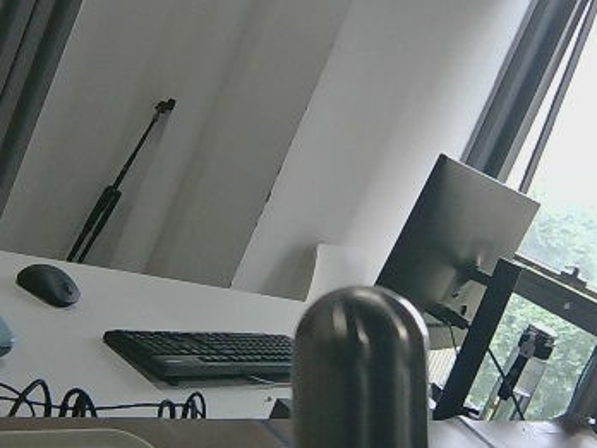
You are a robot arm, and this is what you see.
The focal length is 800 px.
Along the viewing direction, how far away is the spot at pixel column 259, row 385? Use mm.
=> About 1267 mm.
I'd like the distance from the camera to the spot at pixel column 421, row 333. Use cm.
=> Its depth is about 13 cm.
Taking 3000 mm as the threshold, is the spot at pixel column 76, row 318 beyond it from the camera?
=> no
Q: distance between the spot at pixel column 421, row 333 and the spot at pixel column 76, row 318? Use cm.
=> Roughly 117 cm in a straight line.
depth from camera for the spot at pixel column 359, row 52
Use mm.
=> The depth is 2575 mm.
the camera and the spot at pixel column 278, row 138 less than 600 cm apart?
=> yes
